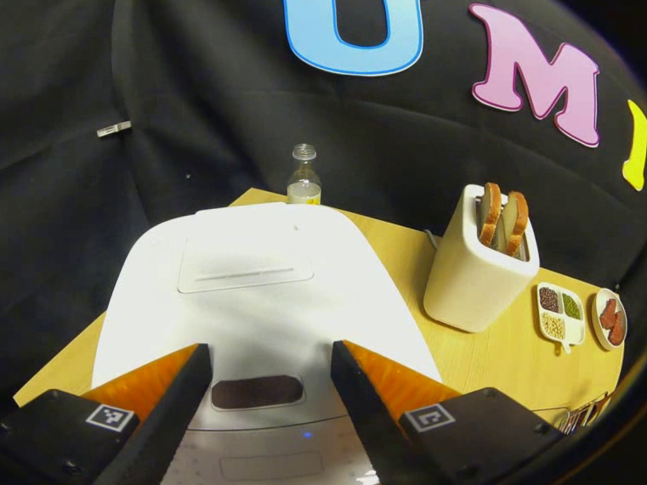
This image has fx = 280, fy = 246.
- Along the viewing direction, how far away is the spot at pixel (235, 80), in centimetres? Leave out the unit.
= 49.8
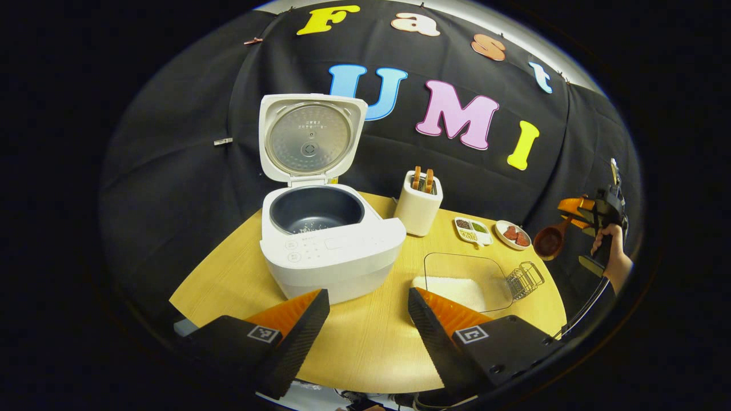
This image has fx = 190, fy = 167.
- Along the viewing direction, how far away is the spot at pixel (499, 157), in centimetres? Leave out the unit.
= 66.4
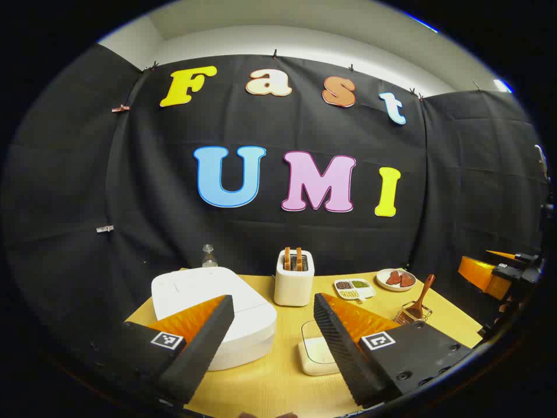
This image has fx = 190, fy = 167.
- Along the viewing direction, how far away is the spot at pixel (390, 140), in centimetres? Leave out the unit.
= 84.4
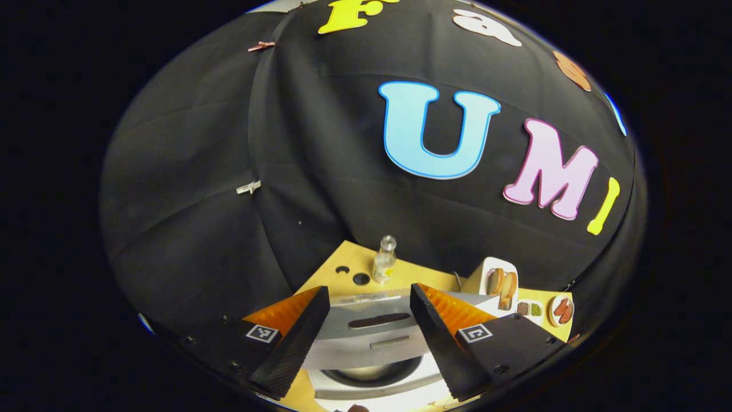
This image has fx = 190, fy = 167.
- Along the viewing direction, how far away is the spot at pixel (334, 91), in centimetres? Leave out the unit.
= 45.5
